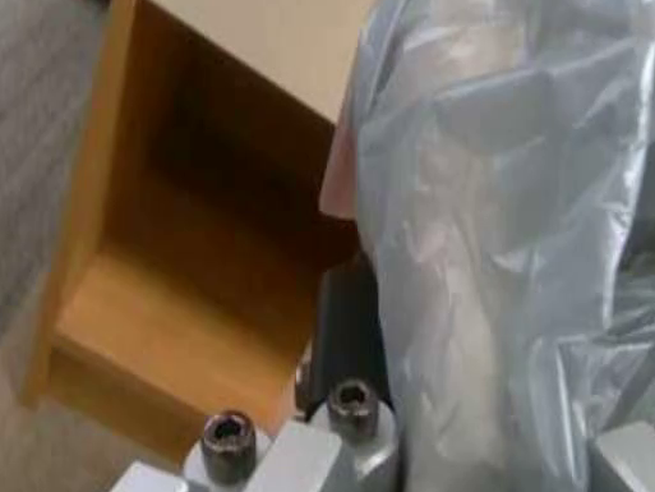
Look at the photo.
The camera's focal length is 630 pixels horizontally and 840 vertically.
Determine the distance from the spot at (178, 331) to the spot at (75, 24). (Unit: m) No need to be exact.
0.46
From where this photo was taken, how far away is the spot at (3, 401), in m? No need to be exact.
0.48
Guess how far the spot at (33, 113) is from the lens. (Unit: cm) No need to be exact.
68
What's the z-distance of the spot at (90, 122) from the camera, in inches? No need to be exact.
15
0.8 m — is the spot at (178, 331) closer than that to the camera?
yes
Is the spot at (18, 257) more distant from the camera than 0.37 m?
yes
